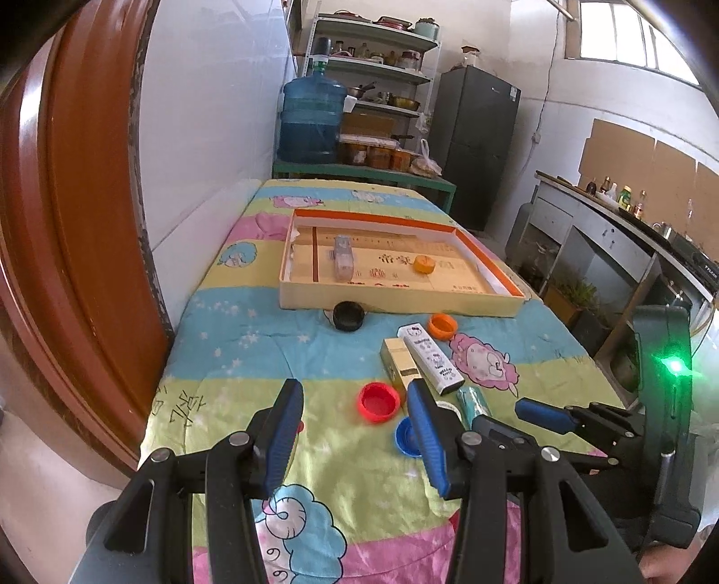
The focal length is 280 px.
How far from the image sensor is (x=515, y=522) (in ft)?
0.413

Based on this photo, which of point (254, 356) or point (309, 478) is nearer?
point (309, 478)

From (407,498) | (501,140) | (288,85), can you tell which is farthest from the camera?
(501,140)

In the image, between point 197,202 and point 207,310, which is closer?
point 207,310

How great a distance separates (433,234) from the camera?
479 mm

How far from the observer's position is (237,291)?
0.280 m

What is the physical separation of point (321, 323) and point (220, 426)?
0.134 m

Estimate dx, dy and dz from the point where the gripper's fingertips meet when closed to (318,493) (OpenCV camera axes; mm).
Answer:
(-23, 73, 10)

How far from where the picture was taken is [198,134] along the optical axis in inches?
8.91

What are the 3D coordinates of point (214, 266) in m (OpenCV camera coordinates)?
(-0.182, -0.061, 0.318)

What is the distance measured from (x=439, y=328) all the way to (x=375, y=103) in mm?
2113

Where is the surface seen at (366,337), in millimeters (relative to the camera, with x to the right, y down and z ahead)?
(10, 22, 257)

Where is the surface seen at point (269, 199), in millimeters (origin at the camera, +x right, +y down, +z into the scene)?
(-196, -261, 569)

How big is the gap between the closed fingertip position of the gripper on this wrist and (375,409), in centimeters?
7.6

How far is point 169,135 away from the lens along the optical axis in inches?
6.53

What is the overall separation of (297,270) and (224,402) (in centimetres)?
19.2

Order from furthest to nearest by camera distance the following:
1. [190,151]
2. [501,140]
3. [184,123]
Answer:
1. [501,140]
2. [190,151]
3. [184,123]

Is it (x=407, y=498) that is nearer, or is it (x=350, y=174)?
(x=407, y=498)

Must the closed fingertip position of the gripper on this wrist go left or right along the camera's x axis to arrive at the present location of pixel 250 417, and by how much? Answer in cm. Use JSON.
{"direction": "left", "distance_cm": 7.4}

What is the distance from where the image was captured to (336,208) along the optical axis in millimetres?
557

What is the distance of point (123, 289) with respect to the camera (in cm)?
14.7

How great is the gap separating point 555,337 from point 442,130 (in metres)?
2.135

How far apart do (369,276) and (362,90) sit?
2.125m

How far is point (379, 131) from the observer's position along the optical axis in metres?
1.068

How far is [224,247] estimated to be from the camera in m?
0.368

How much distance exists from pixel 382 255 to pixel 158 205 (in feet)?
0.955

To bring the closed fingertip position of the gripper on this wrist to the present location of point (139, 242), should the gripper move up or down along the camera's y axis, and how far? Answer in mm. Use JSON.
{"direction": "up", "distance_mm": 90}
